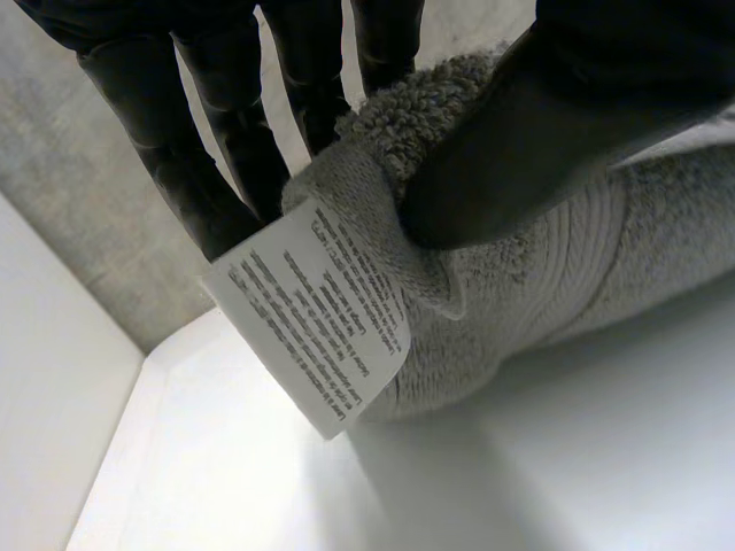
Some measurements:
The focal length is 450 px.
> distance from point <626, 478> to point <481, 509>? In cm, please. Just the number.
6.5
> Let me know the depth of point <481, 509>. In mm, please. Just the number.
212
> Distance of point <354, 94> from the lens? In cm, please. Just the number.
70.8
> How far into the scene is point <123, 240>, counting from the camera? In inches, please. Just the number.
26.7
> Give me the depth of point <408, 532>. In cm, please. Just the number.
22.0
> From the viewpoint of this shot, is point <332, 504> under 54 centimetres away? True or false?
true
